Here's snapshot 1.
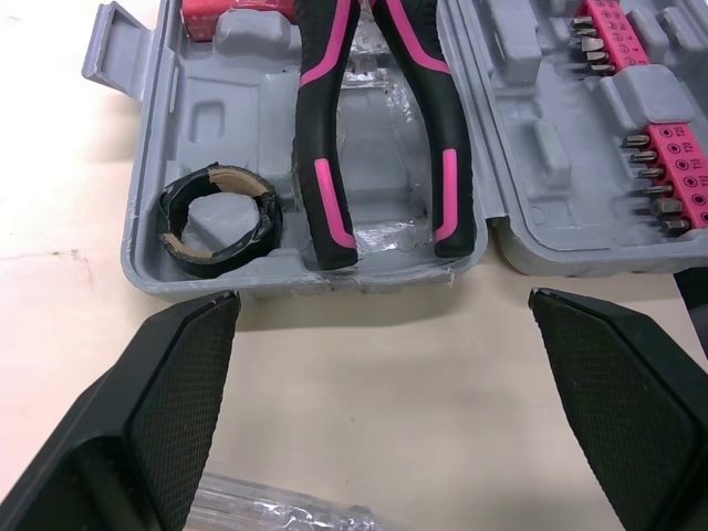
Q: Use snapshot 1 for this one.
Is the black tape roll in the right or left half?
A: left
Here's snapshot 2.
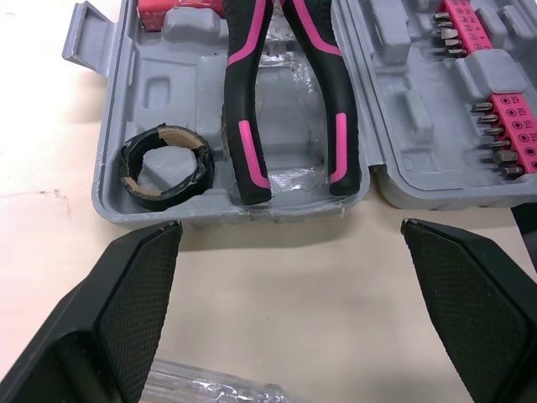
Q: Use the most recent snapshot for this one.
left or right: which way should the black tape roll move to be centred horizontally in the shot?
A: right
